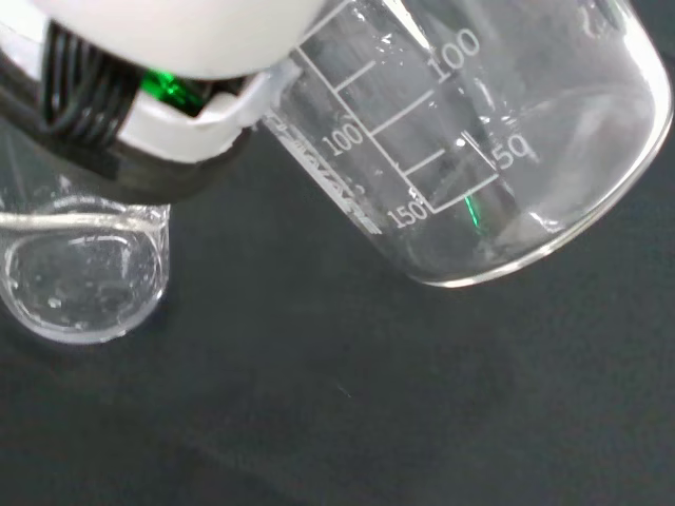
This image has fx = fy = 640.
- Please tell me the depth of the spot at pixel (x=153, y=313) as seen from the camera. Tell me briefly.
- That's 0.266 meters.
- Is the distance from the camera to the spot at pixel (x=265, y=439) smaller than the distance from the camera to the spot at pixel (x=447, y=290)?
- yes
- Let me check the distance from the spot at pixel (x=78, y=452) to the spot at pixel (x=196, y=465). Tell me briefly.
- Just about 0.042 meters.
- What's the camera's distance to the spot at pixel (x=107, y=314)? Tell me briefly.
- Close to 0.257 meters.
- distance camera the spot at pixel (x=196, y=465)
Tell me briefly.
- 0.243 meters from the camera.
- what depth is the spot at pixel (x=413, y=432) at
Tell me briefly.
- Roughly 0.269 meters from the viewpoint.
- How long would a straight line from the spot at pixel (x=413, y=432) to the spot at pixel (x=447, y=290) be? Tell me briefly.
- It comes to 0.071 meters.
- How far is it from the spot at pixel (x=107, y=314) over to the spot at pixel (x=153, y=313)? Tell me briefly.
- My estimate is 0.018 meters.
